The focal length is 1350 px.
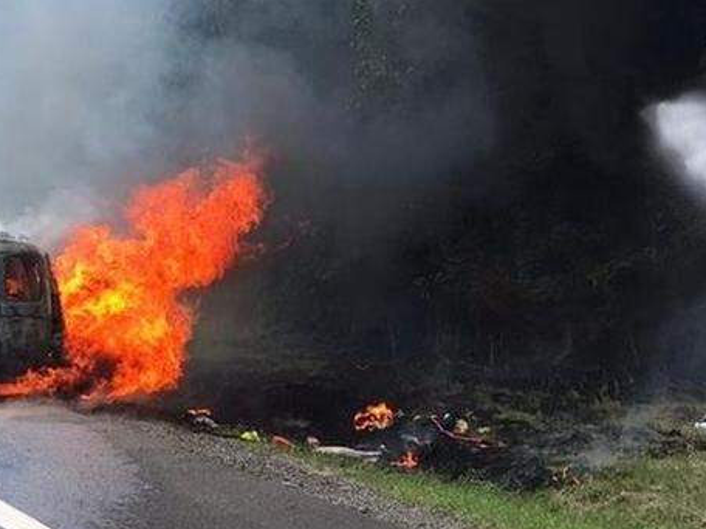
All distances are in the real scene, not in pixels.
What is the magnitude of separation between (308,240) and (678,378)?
6.09 metres

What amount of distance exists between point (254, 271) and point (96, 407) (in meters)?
8.05

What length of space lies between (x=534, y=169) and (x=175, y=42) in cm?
533

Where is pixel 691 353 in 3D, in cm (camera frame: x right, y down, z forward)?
(369, 97, 1472)

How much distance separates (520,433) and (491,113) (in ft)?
16.7

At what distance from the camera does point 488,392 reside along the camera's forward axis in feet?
48.4

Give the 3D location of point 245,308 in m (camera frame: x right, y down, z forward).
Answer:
(-1.57, 0.64, 19.66)

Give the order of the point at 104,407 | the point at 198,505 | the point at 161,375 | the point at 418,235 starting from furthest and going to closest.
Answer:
the point at 418,235 → the point at 161,375 → the point at 104,407 → the point at 198,505

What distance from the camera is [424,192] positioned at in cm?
1727

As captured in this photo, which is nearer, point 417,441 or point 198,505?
point 198,505

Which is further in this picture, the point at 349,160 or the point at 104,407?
the point at 349,160

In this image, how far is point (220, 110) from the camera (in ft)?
59.4

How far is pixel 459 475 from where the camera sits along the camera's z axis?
10.4m

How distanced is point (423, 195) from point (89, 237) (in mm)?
4252

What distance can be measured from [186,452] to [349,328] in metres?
9.83

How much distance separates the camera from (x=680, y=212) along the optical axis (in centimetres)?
1494

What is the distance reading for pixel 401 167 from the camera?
57.0ft

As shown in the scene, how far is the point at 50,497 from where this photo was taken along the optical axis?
23.4 ft

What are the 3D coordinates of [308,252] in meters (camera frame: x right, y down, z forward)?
(-0.62, -0.16, 18.84)

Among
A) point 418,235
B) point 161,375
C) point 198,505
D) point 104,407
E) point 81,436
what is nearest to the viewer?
point 198,505

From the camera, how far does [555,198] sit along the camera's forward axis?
1636 centimetres

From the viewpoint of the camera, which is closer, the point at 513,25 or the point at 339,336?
the point at 513,25

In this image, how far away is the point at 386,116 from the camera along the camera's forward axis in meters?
16.7
